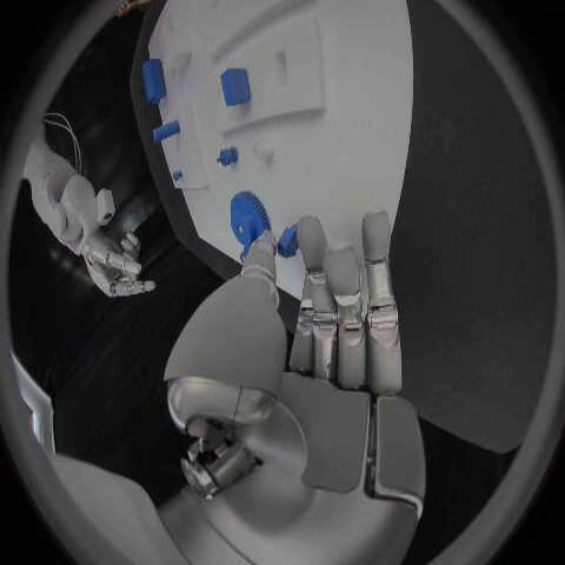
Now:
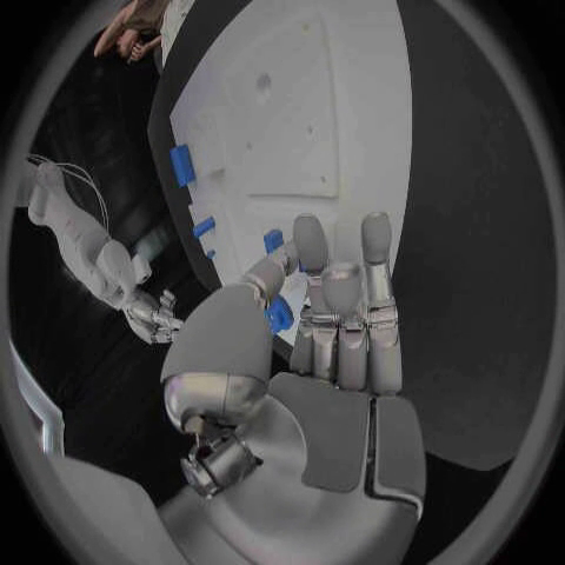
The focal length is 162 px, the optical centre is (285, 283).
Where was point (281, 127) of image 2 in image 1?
out of view
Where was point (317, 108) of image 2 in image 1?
out of view
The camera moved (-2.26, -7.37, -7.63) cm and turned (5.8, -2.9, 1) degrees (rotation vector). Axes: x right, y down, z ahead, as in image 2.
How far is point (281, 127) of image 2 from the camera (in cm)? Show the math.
Same point in image 1: out of view, so can't triangulate
Depth by eye ~ 12.0 cm
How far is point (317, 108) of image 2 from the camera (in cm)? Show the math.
Same point in image 1: out of view, so can't triangulate
Depth by eye ~ 9.5 cm
